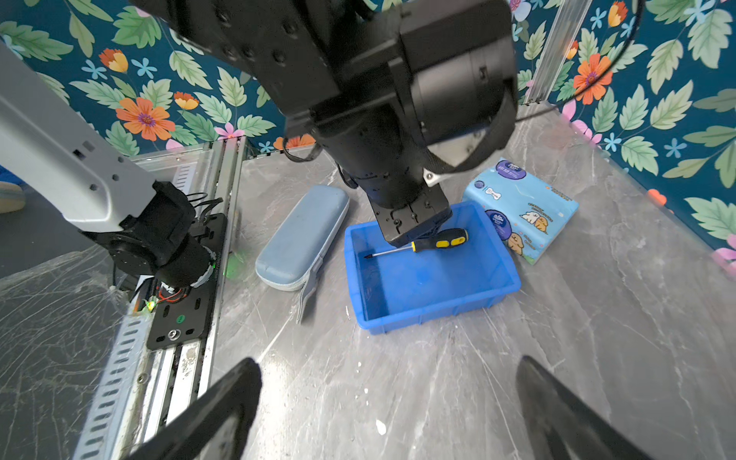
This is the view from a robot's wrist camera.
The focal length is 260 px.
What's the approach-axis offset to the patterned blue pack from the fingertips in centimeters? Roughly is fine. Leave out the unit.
27
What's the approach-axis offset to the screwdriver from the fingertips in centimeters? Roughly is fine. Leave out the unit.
27
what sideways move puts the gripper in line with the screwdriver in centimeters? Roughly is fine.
10 right
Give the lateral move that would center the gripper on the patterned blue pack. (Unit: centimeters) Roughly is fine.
21 right
